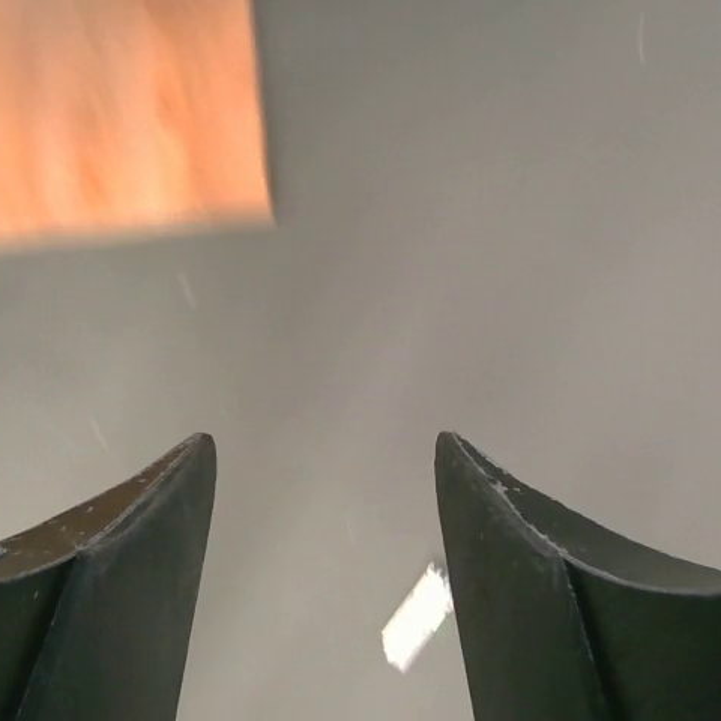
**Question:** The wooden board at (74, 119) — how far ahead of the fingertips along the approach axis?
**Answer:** Along the gripper's pointing direction, the wooden board at (74, 119) lies ahead of the fingertips by 279 mm.

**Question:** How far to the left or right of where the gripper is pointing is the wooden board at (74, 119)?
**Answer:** With respect to the gripper tips, the lateral displacement of the wooden board at (74, 119) is 164 mm left.

